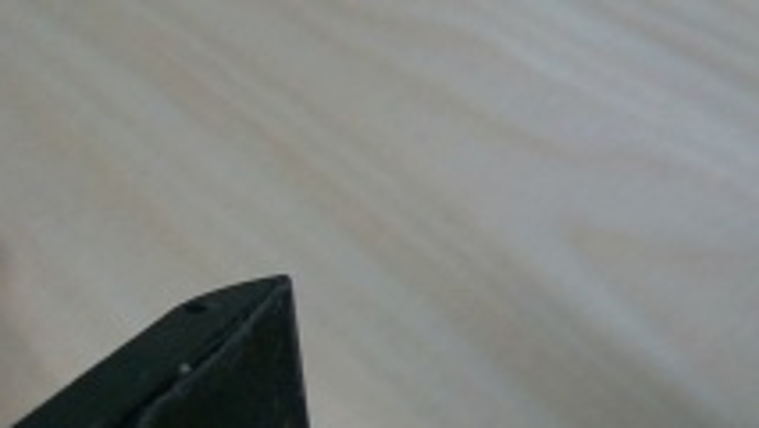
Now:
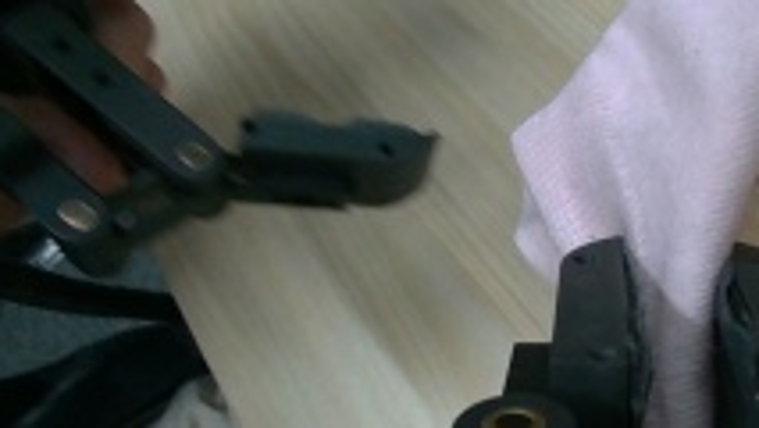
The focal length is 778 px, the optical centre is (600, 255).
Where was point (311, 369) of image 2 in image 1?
out of view
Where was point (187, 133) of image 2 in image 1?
moved
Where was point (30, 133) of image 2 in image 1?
moved
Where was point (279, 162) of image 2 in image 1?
moved
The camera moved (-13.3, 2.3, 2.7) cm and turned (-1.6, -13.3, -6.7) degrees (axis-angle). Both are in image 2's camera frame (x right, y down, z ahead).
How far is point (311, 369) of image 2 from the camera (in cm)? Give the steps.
In image 1: out of view, so can't triangulate
Depth by eye ~ 20.8 cm
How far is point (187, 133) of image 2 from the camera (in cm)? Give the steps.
In image 1: it moved, so can't triangulate
Depth by eye ~ 15.0 cm
